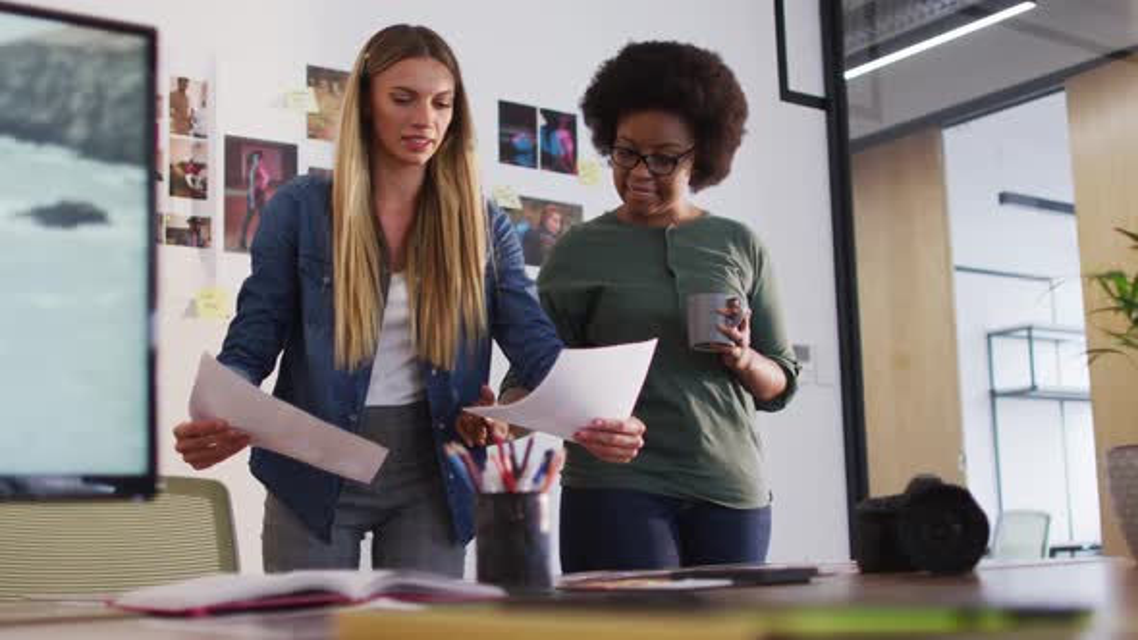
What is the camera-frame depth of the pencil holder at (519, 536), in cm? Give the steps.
Opposite edges: (514, 492), (514, 592)
Physical size across the view ≈ 7.7 cm
Size in the image = 592 - 492 = 100 px
Focal length ≈ 1250 px
Distance from the camera = focal length × physical size / size in the image = 1250 × 7.7 / 100 = 96.2 cm
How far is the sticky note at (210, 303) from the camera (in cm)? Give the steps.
Opposite edges: (191, 302), (233, 302)
Physical size across the view ≈ 8.5 cm
Size in the image = 233 - 191 = 42 px
Distance from the camera = focal length × physical size / size in the image = 1250 × 8.5 / 42 = 253.0 cm
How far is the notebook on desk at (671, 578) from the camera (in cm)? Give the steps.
Opposite edges: (555, 586), (820, 571)
Physical size across the view ≈ 22.7 cm
Size in the image = √((820 - 555)² + (586 - 571)²) = 265 px
Distance from the camera = focal length × physical size / size in the image = 1250 × 22.7 / 265 = 107.1 cm
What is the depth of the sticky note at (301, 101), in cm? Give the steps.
Opposite edges: (283, 100), (318, 100)
Physical size across the view ≈ 7.4 cm
Size in the image = 318 - 283 = 35 px
Distance from the camera = focal length × physical size / size in the image = 1250 × 7.4 / 35 = 264.3 cm
